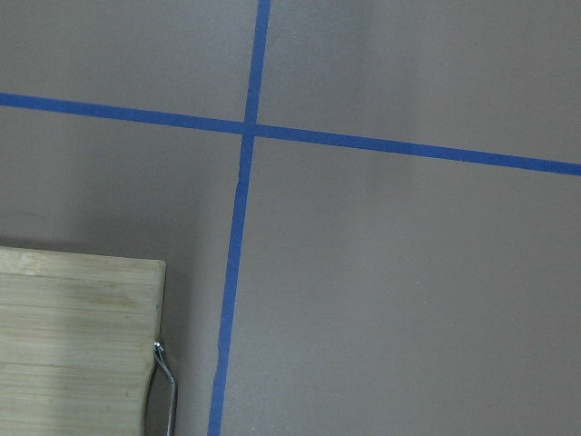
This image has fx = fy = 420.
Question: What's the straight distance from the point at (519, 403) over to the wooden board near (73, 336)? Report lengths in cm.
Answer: 37.7cm

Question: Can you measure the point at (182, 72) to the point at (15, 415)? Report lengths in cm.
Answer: 29.9cm

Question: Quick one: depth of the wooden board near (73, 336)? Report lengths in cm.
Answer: 32.2cm

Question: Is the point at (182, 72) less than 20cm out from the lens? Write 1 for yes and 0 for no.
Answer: 0

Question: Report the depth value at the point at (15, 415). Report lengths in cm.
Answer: 31.8cm

